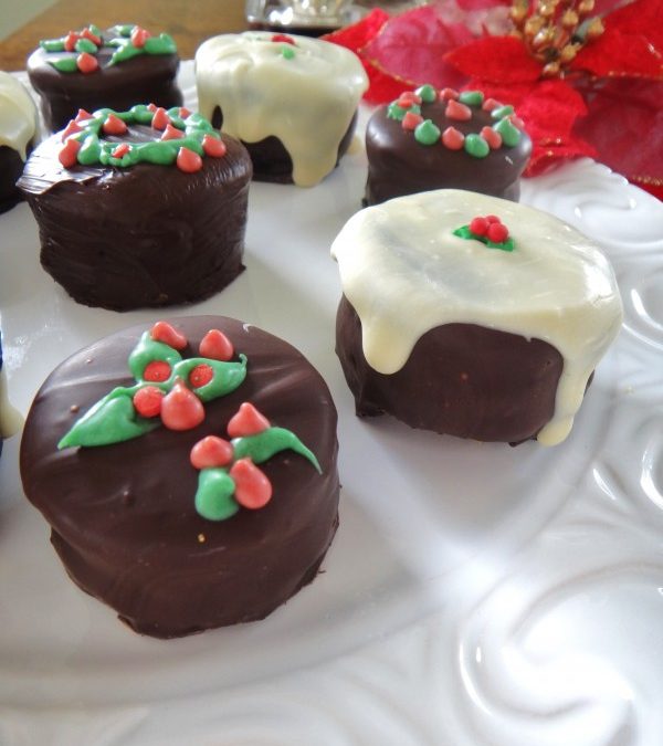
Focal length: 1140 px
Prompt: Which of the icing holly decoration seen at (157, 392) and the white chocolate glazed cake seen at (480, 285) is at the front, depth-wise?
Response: The icing holly decoration.

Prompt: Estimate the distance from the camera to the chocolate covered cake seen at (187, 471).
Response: 0.172 m.

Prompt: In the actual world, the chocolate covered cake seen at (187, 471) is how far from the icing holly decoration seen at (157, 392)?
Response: 0.014 m.

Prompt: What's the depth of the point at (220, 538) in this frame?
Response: 0.168 m.

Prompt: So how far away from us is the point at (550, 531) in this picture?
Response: 0.202 m.

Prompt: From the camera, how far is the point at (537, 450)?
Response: 0.219 m.

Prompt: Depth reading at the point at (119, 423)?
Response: 0.175 m.

